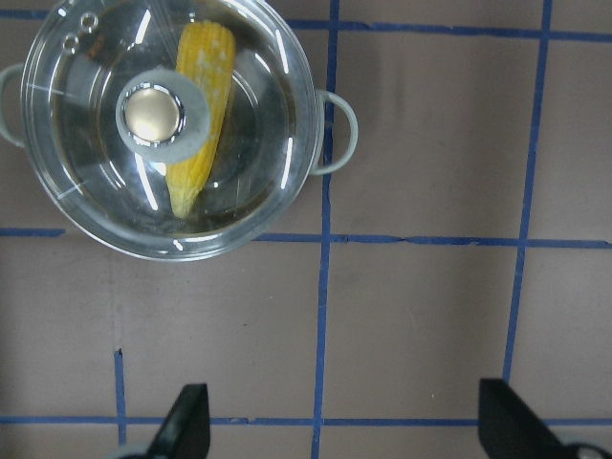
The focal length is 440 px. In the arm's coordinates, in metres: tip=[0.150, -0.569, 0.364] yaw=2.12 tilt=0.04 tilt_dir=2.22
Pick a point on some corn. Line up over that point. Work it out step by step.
Corn: at (207, 47)
Going straight down, the gripper lands at: (307, 245)
Gap right in the picture ≈ -0.087 m
Gap up in the picture ≈ 0.195 m
Picture right, in the arm's axes = (cos(yaw), sin(yaw)) = (cos(2.12), sin(2.12)) = (-0.522, 0.853)
Picture up, in the arm's axes = (-sin(yaw), cos(yaw)) = (-0.853, -0.522)
Move = gap right × picture right + gap up × picture up = -0.087 × (-0.522, 0.853) + 0.195 × (-0.853, -0.522) = (-0.121, -0.176) m
New position = tip + move = (0.150, -0.569) + (-0.121, -0.176) = (0.029, -0.745) m
Distance to move = √((-0.121)² + (-0.176)²) = 0.214 m
Lined up before moving (within 0.02 m)? 0.214 ≥ 0.02, so no
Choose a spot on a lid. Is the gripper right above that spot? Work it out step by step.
Lid: at (145, 93)
Going straight down, the gripper lands at: (307, 245)
Gap right in the picture ≈ -0.113 m
Gap up in the picture ≈ 0.139 m
Picture right, in the arm's axes = (cos(yaw), sin(yaw)) = (cos(2.12), sin(2.12)) = (-0.522, 0.853)
Picture up, in the arm's axes = (-sin(yaw), cos(yaw)) = (-0.853, -0.522)
Move = gap right × picture right + gap up × picture up = -0.113 × (-0.522, 0.853) + 0.139 × (-0.853, -0.522) = (-0.060, -0.169) m
New position = tip + move = (0.150, -0.569) + (-0.060, -0.169) = (0.090, -0.738) m
Distance to move = √((-0.060)² + (-0.169)²) = 0.179 m
Lined up (within 0.02 m)? 0.179 ≥ 0.02, so no
